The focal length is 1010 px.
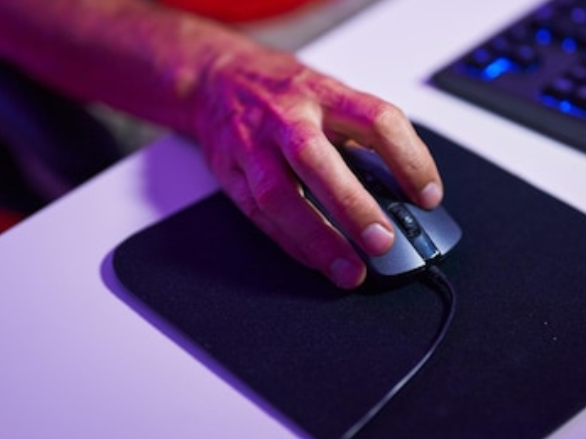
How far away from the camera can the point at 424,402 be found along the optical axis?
53cm

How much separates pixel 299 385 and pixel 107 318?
0.43ft

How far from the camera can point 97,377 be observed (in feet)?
1.87

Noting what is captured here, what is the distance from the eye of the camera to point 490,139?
0.71m

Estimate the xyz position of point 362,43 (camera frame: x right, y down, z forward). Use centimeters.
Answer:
(6, -15, 83)

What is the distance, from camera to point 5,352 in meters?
0.59

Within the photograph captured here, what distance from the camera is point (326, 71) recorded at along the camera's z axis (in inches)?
31.3

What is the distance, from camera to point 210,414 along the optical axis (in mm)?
545

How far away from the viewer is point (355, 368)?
21.5 inches

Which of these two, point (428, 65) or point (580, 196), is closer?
point (580, 196)

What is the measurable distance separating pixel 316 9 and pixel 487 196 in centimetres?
55

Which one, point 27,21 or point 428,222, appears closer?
point 428,222

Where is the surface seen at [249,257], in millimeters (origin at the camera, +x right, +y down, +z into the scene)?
(-27, 23, 630)

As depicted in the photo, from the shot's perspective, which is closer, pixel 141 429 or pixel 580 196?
pixel 141 429

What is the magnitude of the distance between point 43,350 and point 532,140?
0.36 meters

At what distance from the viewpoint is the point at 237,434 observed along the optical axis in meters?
0.53

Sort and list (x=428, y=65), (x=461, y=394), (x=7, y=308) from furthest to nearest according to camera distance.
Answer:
(x=428, y=65) → (x=7, y=308) → (x=461, y=394)

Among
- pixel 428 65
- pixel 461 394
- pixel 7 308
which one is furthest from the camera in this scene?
pixel 428 65

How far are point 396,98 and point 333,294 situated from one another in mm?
223

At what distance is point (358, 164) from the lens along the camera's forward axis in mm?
616

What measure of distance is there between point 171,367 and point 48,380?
67 mm

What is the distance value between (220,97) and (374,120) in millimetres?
129

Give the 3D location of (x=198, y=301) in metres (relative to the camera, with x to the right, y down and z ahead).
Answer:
(-0.06, 0.05, 0.60)
